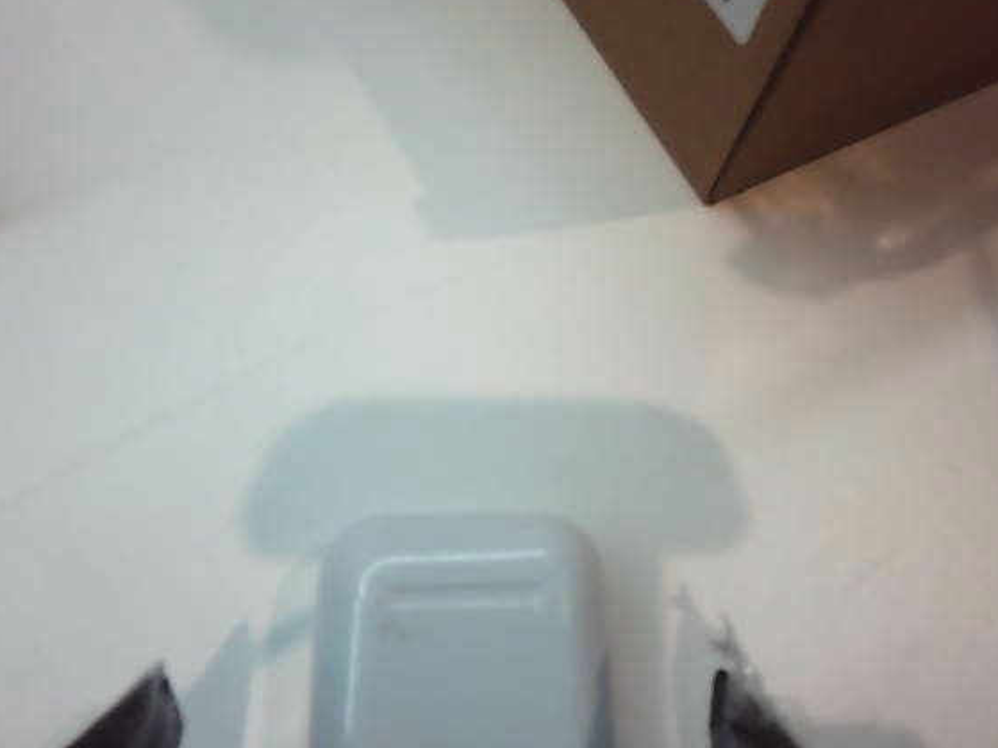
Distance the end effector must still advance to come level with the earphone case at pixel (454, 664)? 14 millimetres
